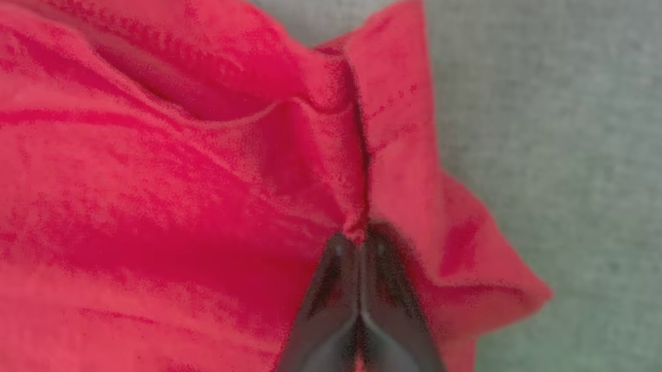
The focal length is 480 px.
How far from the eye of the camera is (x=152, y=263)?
0.337ft

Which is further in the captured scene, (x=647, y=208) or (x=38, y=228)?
(x=38, y=228)

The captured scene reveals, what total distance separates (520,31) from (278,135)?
4.8cm

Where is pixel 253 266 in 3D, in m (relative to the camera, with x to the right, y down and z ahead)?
(-0.017, 0.017, 0.100)

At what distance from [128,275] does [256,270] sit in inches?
1.10

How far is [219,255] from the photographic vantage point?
0.10 m

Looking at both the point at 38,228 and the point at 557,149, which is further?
the point at 38,228

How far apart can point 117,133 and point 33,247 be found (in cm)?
3.3

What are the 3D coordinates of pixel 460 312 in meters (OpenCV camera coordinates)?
(0.025, 0.025, 0.089)

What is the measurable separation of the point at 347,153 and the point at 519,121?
32mm

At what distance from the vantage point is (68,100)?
0.336 feet

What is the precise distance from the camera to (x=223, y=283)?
100 mm

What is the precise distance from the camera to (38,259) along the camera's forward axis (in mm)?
106

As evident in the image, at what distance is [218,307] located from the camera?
0.10 metres

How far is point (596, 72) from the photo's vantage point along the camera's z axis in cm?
8.3

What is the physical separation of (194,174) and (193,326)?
0.107 ft

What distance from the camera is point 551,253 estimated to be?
0.09 metres

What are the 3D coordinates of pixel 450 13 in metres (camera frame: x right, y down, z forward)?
(0.021, -0.031, 0.086)

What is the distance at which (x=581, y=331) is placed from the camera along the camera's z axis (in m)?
0.09
